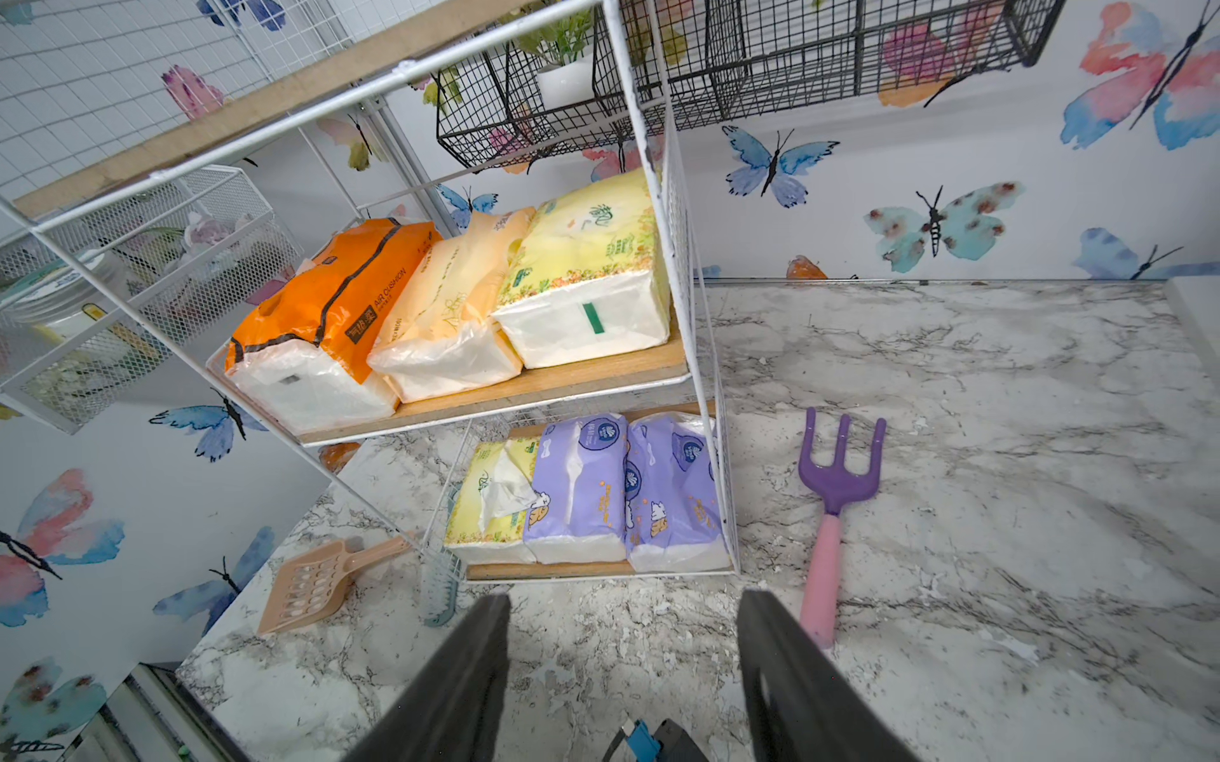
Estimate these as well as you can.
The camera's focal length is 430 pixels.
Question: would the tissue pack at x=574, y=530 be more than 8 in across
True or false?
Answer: false

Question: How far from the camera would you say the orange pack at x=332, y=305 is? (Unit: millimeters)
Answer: 263 mm

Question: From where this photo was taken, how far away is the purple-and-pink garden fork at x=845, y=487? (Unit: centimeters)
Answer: 40.8 cm

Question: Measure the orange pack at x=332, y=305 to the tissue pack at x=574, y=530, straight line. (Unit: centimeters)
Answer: 25.7 cm

